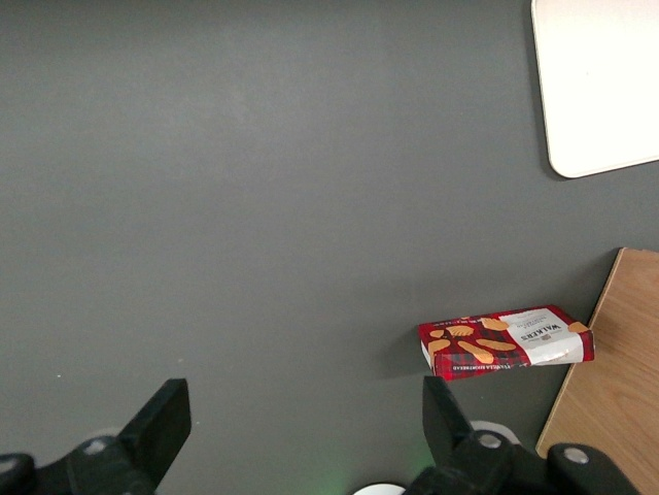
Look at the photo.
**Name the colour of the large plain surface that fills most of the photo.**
Grey

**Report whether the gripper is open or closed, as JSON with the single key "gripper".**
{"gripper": "open"}

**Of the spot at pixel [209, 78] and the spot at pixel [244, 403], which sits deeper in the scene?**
The spot at pixel [244, 403]

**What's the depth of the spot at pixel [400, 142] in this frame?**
0.566 metres

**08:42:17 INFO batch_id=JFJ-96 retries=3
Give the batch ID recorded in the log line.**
JFJ-96

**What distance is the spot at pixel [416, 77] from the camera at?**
0.549 metres

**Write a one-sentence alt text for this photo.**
A Walkers cookie box lies on a plain surface beside a wooden board, with black gripper fingers in the foreground.

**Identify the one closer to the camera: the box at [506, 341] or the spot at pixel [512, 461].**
The spot at pixel [512, 461]

